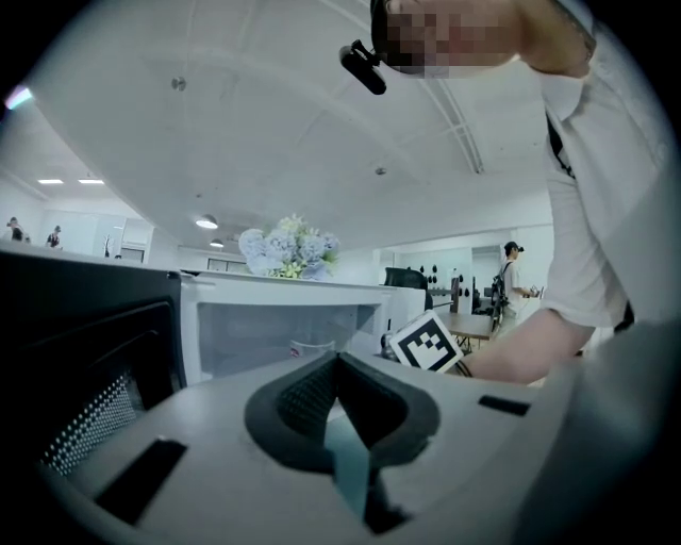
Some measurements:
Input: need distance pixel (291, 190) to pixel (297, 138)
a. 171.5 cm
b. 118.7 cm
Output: a.
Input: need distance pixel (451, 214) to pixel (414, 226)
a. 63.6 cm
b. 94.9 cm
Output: b.
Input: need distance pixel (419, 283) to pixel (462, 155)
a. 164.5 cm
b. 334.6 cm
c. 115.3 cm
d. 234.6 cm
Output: b.
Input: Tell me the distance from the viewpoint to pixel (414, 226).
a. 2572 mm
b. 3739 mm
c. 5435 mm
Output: b.
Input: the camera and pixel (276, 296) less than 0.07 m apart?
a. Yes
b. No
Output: b.
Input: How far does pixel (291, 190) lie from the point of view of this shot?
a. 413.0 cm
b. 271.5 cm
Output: a.
